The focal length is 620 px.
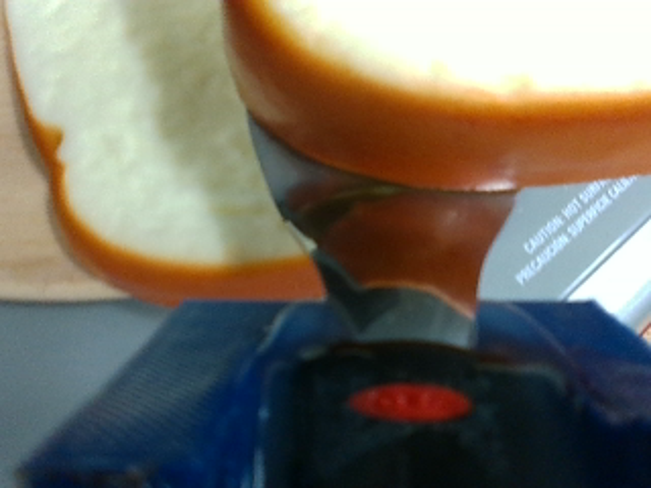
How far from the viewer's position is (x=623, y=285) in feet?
0.52

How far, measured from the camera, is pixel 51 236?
0.403 ft

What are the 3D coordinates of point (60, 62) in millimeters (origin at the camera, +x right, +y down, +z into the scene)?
(-52, -34, 119)

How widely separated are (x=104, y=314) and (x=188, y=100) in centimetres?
4.9

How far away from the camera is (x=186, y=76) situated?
0.391 ft

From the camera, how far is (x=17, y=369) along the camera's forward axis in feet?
0.42

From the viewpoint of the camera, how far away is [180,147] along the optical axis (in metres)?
0.11

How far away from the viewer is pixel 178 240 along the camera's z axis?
4.25 inches

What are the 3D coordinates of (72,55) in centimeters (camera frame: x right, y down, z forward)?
(-5.0, -3.6, 11.9)

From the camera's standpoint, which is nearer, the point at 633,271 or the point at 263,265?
the point at 263,265

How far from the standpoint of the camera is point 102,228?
0.11 metres

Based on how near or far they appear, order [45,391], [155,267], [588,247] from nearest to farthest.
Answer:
[155,267] < [45,391] < [588,247]

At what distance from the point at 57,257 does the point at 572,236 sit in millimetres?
118

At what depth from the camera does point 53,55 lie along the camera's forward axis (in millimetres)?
119

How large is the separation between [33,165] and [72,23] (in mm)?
29

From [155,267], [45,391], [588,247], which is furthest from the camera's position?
[588,247]

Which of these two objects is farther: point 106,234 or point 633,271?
point 633,271

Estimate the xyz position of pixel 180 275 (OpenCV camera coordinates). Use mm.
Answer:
(-27, 6, 107)

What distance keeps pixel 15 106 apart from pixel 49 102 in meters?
0.02

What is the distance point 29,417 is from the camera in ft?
0.41

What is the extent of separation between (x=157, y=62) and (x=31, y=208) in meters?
0.04

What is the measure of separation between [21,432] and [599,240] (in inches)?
5.45
